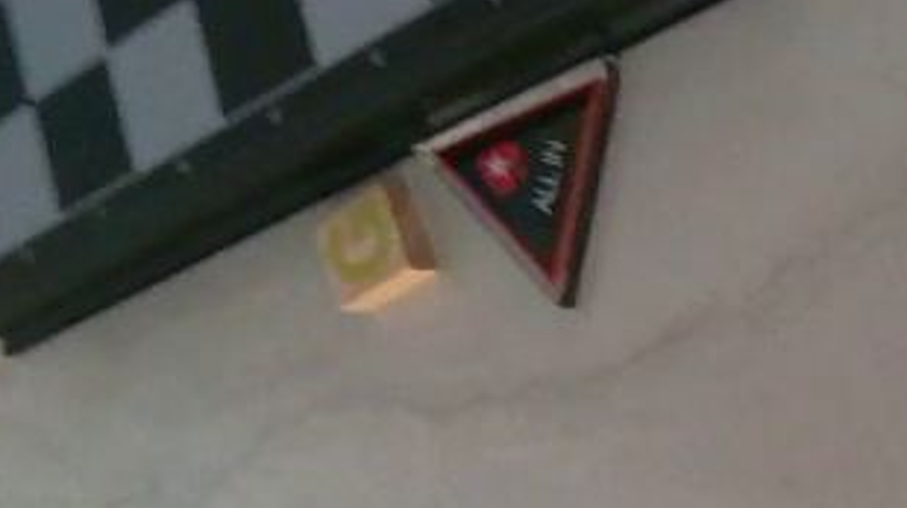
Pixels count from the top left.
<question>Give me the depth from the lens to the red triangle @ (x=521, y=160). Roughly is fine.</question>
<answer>330 mm</answer>
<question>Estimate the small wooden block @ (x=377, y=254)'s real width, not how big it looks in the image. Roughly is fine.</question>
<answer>32 mm</answer>
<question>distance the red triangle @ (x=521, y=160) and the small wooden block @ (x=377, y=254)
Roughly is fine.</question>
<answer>54 mm</answer>
